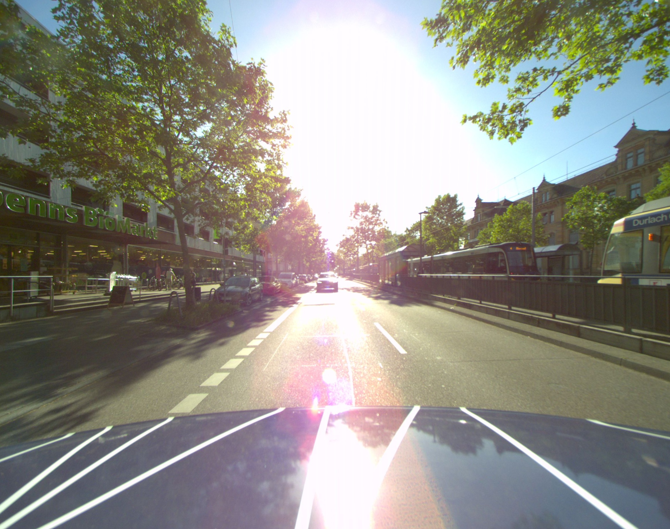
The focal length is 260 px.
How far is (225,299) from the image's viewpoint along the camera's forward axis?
12.0 metres

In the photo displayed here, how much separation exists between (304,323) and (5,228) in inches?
534

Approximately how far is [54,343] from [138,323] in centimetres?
258

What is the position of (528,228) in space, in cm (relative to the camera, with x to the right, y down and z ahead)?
(2735, -499, 3803)

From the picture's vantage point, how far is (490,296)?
824 cm

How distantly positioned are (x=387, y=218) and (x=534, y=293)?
106ft

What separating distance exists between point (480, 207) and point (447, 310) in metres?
68.7

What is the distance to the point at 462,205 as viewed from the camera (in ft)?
124

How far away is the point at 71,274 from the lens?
1368 centimetres

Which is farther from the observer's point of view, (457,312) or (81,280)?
(81,280)

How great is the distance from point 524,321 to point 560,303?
1.02 meters

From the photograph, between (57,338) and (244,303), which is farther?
(244,303)

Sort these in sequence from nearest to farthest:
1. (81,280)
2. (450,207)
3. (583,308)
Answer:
(583,308) → (81,280) → (450,207)

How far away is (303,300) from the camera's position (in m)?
16.3

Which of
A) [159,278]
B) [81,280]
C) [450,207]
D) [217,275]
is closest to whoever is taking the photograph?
[81,280]

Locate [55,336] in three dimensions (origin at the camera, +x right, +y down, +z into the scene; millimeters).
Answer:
(-7441, 1907, 6715)

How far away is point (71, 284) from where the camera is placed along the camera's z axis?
531 inches

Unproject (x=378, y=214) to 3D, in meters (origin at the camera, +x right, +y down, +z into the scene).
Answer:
(5.97, -6.79, 36.63)

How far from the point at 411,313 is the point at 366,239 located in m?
25.0

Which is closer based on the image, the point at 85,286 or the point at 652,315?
the point at 652,315

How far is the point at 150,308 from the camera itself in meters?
12.1

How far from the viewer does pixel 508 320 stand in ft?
23.3

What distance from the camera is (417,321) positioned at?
860 centimetres
